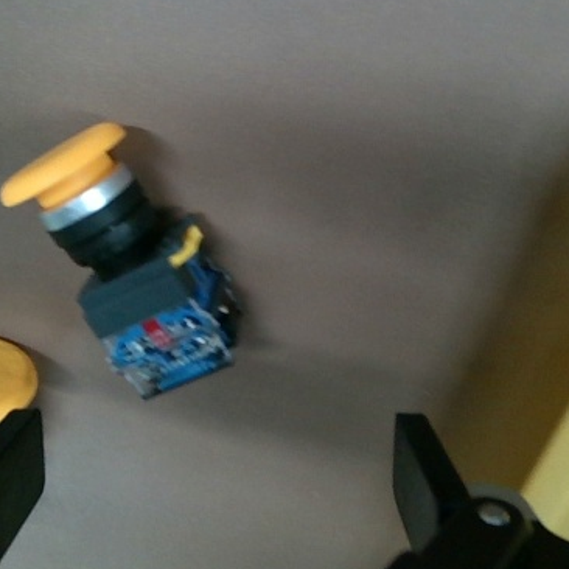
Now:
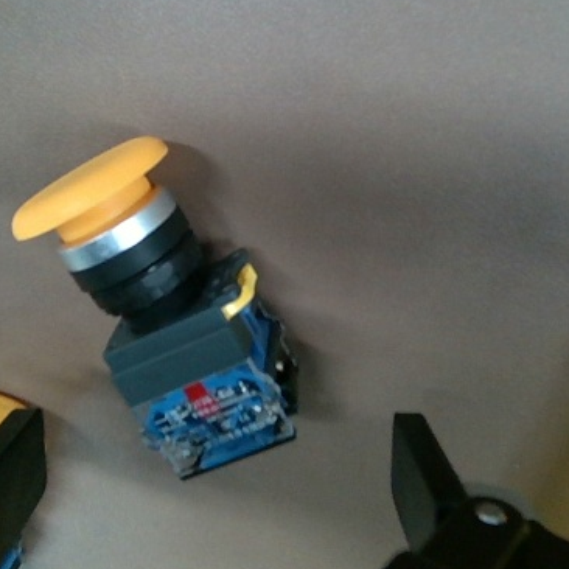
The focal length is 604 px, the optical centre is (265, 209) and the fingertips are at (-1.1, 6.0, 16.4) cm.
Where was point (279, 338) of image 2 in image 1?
[224, 286]
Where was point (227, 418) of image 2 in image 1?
[177, 347]
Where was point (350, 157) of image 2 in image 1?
[285, 137]
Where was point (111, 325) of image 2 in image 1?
[82, 274]
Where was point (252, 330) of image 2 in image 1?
[197, 278]
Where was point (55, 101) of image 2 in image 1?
[34, 94]
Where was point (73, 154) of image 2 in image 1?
[50, 137]
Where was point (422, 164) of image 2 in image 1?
[342, 141]
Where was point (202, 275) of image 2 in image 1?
[156, 234]
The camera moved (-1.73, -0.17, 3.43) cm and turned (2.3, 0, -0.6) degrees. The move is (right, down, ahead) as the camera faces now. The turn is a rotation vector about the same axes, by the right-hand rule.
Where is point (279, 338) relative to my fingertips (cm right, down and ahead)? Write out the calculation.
Match in image 1: (224, 286)
Lens distortion: small
Without the rotation = (224, 286) rotated by (-2.3, 0, 0.6) degrees = (223, 310)
Disparity in x = 223 − 279 = -56 px
Pixels from centre = 223 − 265 = -42 px
Depth = (focal length × move right − pixels from centre × move ahead) ÷ disparity = (604 × (-1.73) − (-42) × 3.43) ÷ (-56) = (-1044.92 − (-144.06)) ÷ (-56) = -900.86 ÷ (-56) = 16.1 cm
Right of the camera = (x − centre x) × depth ÷ focal length = (279 − 265) × 16.1 ÷ 604 = 0.4 cm
Down from the camera = (y − centre y) × depth ÷ focal length = (338 − 209) × 16.1 ÷ 604 = 3.4 cm
Offset = (right, down, depth) − fingertips = (0.4, 3.4, 16.1) − (-1.1, 6.0, 16.4) = (1.5, -2.6, -0.3) cm
Between the fingers? no
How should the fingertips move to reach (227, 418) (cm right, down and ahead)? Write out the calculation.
Match in image 1: (177, 347)
Lens distortion: small
Without the rotation = (177, 347) rotated by (-2.3, 0, 0.6) degrees = (175, 372)
Disparity in x = 175 − 227 = -52 px
Pixels from centre = 175 − 265 = -90 px
Depth = (focal length × move right − pixels from centre × move ahead) ÷ disparity = (604 × (-1.73) − (-90) × 3.43) ÷ (-52) = (-1044.92 − (-308.7)) ÷ (-52) = -736.22 ÷ (-52) = 14.2 cm
Right of the camera = (x − centre x) × depth ÷ focal length = (227 − 265) × 14.2 ÷ 604 = -0.9 cm
Down from the camera = (y − centre y) × depth ÷ focal length = (418 − 209) × 14.2 ÷ 604 = 4.9 cm
Offset = (right, down, depth) − fingertips = (-0.9, 4.9, 14.2) − (-1.1, 6.0, 16.4) = (0.2, -1.1, -2.2) cm
Between the fingers? maybe
